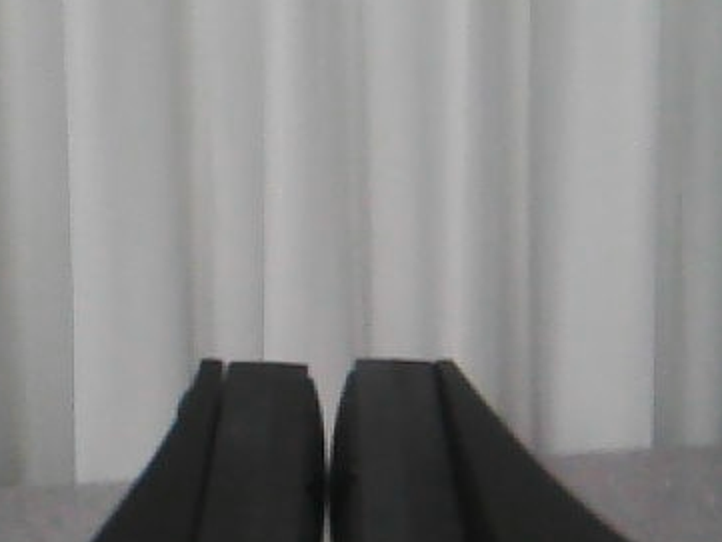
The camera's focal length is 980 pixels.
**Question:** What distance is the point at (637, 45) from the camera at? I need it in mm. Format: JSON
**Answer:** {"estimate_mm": 791}

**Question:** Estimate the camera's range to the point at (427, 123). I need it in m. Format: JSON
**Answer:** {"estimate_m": 0.790}

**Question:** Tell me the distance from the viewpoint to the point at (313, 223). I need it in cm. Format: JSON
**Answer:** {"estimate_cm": 77.2}

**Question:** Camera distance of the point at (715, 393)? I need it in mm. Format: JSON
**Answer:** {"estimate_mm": 884}

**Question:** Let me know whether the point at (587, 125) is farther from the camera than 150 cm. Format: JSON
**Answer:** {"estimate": false}

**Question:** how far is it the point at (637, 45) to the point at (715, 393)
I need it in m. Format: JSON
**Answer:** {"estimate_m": 0.316}

